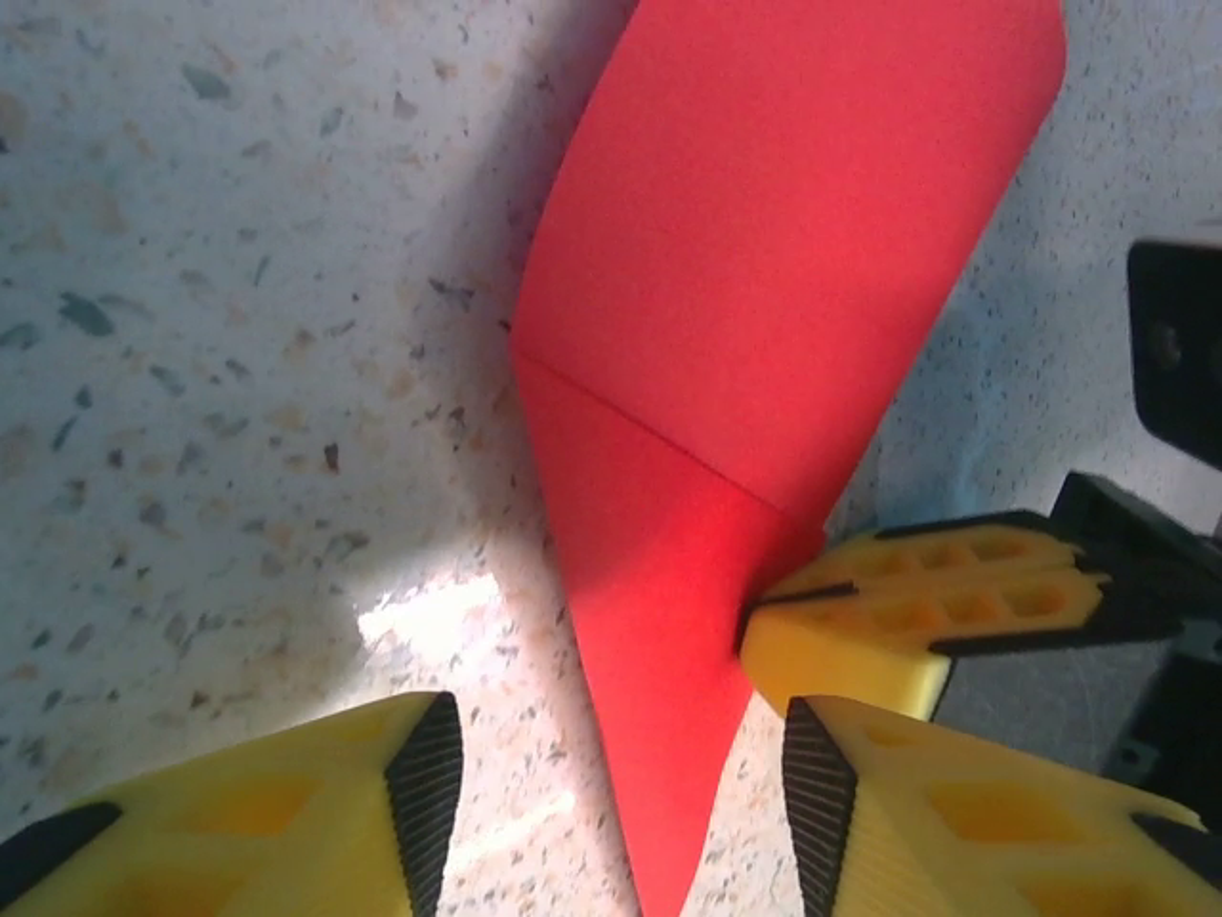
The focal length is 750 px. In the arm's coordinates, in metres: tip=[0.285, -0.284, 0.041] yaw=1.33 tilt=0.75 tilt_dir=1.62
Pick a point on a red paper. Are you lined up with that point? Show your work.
Red paper: pixel (787, 170)
Going straight down, the gripper lands at: (492, 639)
Offset right in the image ~ 0.056 m
Offset up in the image ~ 0.070 m
Image right, in the arm's axes = (cos(yaw), sin(yaw)) = (cos(1.33), sin(1.33)) = (0.238, 0.971)
Image up, in the arm's axes = (-sin(yaw), cos(yaw)) = (-0.971, 0.238)
Move = offset right * image right + offset up * image up = 0.056 * (0.238, 0.971) + 0.070 * (-0.971, 0.238) = (-0.055, 0.071) m
Goal = tip + move = (0.285, -0.284) + (-0.055, 0.071) = (0.230, -0.213) m
Length of the move = sqrt((-0.055)**2 + 0.071**2) = 0.090 m
Lined up (within 0.02 m)? 0.090 >= 0.02, so no
